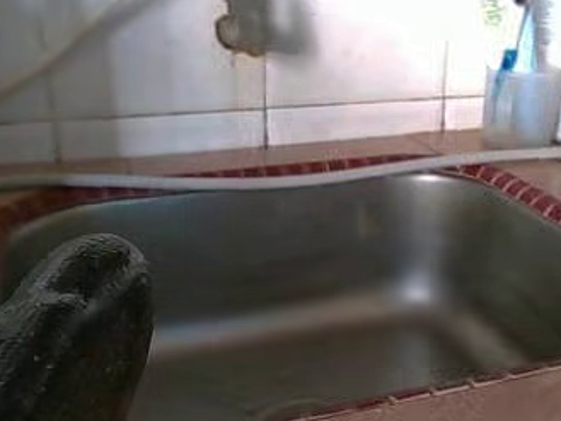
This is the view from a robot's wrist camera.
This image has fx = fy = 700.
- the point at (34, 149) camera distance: 60.5 cm.
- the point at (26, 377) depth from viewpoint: 6.7 cm.
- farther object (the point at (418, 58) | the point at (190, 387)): The point at (418, 58).
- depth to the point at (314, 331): 61.8 cm.
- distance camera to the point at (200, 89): 62.8 cm.
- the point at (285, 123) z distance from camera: 66.1 cm.
